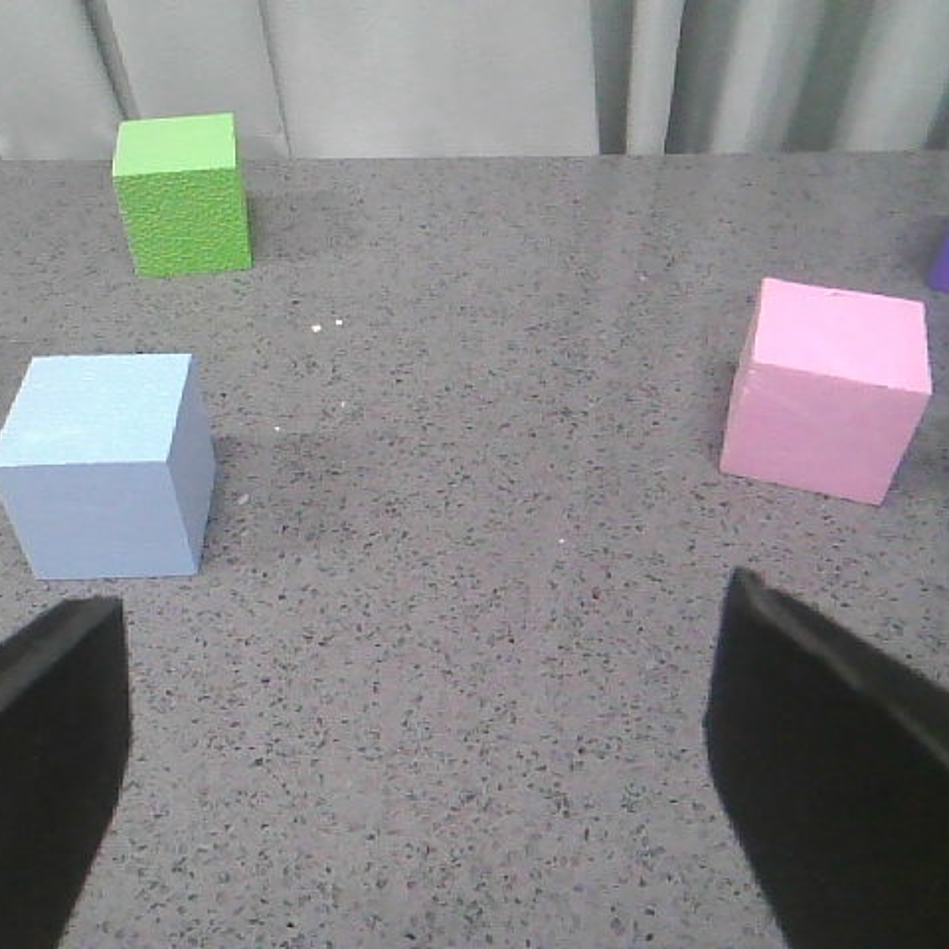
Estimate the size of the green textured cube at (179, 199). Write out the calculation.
Actual span ≈ 8.2 cm
Edge pixels: (172, 118), (187, 272)
Span in pixels = √((187 − 172)² + (272 − 118)²) = 155 px
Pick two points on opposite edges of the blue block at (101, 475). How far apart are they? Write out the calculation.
Actual span ≈ 8.2 cm
Edge pixels: (99, 357), (104, 577)
Span in pixels = √((104 − 99)² + (577 − 357)²) = 220 px
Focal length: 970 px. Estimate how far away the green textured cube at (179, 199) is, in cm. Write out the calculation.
Distance = focal length × actual span ÷ span in pixels = 970 × 8.2 ÷ 155 = 51.3 cm
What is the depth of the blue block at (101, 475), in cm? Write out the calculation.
Distance = focal length × actual span ÷ span in pixels = 970 × 8.2 ÷ 220 = 36.2 cm
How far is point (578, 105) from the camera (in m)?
0.608
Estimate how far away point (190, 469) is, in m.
0.365
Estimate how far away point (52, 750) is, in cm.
8.8
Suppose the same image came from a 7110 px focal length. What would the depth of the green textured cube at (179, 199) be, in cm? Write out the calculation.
Distance = focal length × actual span ÷ span in pixels = 7110 × 8.2 ÷ 155 = 376.1 cm
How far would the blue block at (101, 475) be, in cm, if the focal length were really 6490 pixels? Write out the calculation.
Distance = focal length × actual span ÷ span in pixels = 6490 × 8.2 ÷ 220 = 241.9 cm
